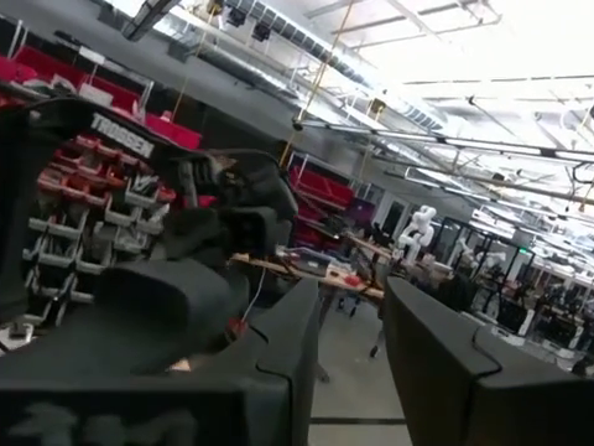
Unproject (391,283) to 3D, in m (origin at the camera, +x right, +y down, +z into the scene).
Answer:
(0.024, 0.015, 0.099)

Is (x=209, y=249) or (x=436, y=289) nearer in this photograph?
(x=209, y=249)

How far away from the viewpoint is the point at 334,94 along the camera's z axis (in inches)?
207.26

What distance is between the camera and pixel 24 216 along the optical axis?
0.583m

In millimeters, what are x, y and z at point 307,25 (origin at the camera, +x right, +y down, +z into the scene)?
(112, -2098, 4247)

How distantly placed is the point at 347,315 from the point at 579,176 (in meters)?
3.253

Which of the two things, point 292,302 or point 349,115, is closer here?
point 292,302

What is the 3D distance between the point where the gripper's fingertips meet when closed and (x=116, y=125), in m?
0.519

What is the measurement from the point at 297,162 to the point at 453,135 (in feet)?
6.973

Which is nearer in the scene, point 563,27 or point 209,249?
point 209,249

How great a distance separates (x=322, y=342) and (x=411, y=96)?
334.3 cm

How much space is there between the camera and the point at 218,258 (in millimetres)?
463

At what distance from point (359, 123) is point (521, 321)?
322.7 cm

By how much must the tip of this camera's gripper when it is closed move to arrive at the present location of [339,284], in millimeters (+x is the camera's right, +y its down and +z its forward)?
(282, 405, 2656)

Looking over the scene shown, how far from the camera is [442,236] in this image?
5.252 m

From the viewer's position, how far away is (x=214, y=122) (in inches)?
199.11

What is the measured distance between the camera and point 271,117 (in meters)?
5.316

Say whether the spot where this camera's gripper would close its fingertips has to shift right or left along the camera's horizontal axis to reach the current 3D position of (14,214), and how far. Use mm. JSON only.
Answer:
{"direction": "left", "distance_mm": 406}

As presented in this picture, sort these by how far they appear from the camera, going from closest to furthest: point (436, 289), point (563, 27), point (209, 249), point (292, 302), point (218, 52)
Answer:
point (292, 302) < point (209, 249) < point (563, 27) < point (436, 289) < point (218, 52)

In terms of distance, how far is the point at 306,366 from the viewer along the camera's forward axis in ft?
0.243

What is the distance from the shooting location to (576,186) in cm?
469.6

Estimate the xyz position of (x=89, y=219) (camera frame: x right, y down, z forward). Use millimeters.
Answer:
(-1062, -16, 2078)

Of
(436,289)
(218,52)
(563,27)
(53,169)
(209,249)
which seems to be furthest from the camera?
(218,52)

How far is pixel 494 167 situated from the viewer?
5.269m

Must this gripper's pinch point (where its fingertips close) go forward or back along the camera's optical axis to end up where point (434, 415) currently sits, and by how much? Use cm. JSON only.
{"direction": "back", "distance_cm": 3.8}

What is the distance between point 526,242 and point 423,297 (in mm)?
5615

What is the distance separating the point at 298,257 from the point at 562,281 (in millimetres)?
3644
